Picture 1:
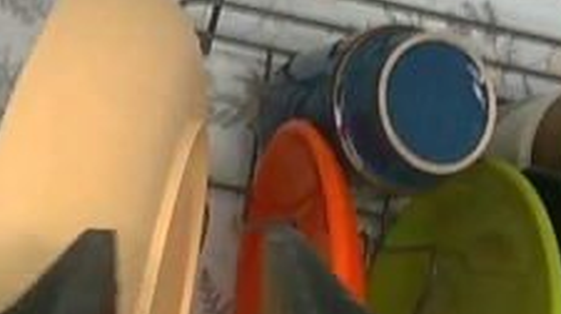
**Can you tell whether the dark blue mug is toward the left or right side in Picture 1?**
right

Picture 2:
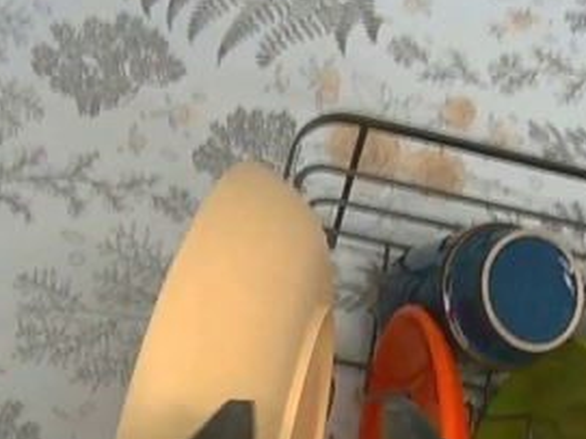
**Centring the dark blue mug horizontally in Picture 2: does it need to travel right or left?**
left

